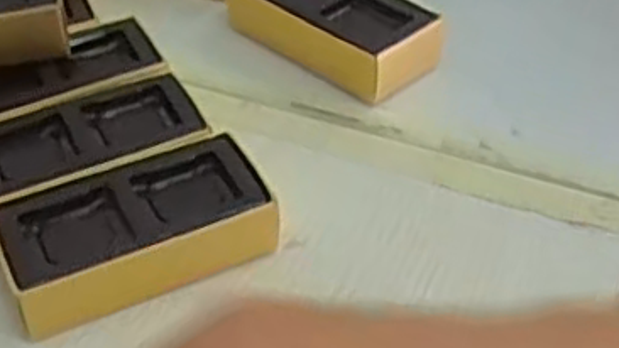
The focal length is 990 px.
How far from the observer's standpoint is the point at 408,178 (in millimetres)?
480

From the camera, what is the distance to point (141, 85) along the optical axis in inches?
18.93

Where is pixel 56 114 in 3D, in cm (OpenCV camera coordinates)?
(-12.0, -2.9, 46.6)

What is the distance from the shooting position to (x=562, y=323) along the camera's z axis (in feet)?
0.704

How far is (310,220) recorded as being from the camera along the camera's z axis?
1.496ft

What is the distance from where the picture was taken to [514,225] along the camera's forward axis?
1.504 feet

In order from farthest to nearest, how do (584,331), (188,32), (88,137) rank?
(188,32) > (88,137) > (584,331)

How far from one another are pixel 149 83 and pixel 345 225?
0.391 feet

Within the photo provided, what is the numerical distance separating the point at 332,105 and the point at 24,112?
159 mm

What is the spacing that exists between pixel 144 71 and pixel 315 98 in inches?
3.73

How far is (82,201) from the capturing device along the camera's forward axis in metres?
0.425

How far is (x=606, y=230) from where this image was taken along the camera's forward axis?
17.83 inches

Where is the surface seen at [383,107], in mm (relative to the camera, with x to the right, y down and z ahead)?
(38, -35, 515)

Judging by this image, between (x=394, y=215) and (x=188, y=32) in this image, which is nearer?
(x=394, y=215)

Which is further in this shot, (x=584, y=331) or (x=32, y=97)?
(x=32, y=97)

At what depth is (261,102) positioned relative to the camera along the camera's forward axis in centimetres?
52.9

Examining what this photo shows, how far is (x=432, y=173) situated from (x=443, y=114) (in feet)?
0.154

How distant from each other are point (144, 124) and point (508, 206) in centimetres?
17.5

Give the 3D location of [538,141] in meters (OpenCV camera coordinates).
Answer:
(0.115, -0.017, 0.505)

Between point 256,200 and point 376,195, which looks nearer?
point 256,200

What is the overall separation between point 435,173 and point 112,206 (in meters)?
0.158

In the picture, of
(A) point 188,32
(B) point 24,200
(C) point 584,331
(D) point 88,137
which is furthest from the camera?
(A) point 188,32

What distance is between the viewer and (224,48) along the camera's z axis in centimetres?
56.3
